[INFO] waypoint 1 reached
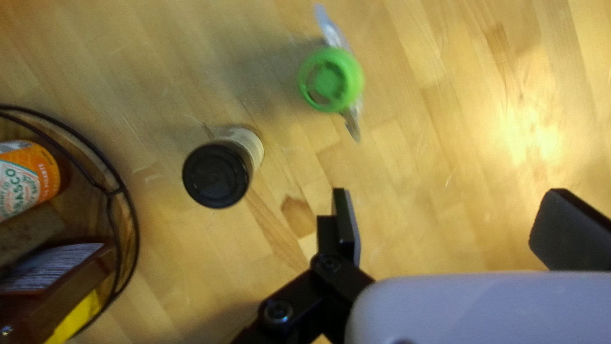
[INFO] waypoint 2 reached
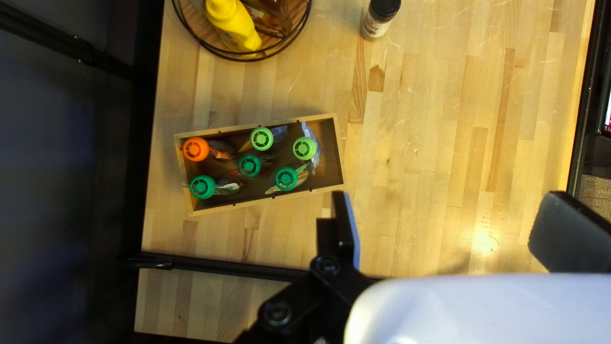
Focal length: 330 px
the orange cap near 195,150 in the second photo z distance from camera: 448 millimeters
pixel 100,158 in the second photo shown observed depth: 705 millimeters
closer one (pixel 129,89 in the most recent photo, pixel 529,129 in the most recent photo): pixel 529,129 in the most recent photo
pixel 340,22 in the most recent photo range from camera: 603 millimeters
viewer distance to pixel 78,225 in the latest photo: 657 millimeters
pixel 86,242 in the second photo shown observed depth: 685 millimeters
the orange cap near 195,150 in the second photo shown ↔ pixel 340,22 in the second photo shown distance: 358 millimeters
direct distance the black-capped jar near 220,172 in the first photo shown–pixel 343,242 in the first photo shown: 131 millimeters
